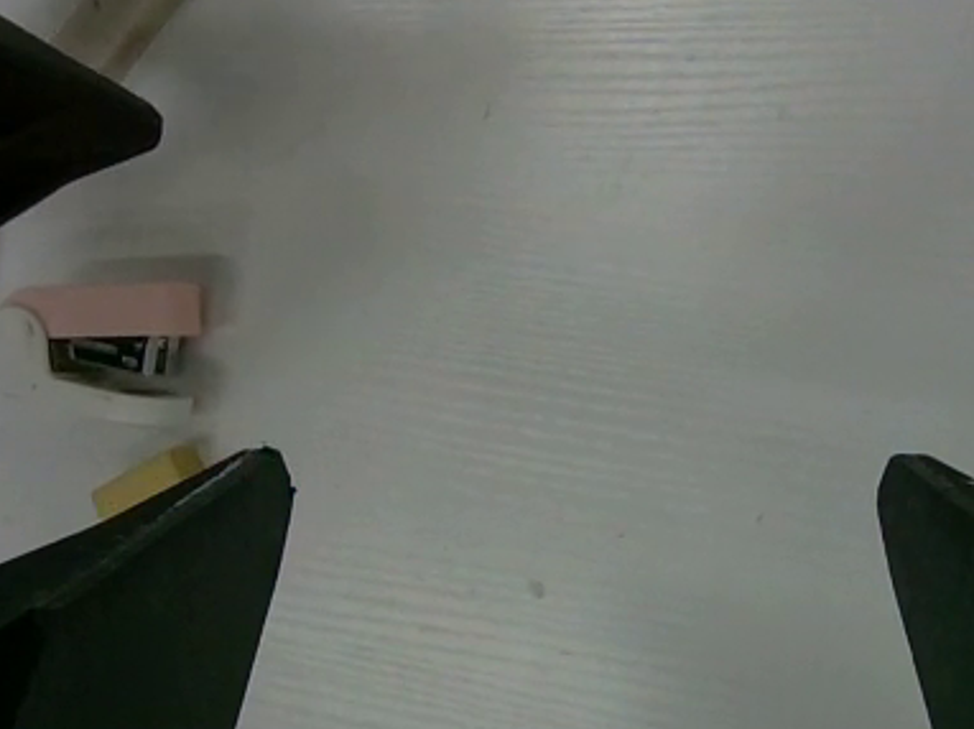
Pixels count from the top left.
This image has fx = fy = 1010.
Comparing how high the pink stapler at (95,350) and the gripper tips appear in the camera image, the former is higher.
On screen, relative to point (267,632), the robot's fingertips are higher.
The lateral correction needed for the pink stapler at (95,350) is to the left.
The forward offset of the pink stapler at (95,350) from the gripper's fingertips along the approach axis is 4 inches.
